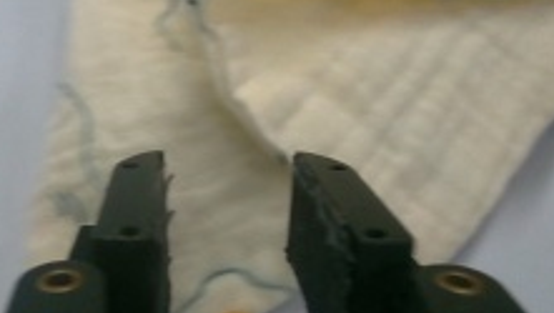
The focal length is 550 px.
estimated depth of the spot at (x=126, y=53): 152 millimetres
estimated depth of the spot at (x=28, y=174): 126 millimetres
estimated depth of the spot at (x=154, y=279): 75 millimetres
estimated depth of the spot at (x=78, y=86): 141 millimetres
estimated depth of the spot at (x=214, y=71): 142 millimetres
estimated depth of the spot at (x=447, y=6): 188 millimetres
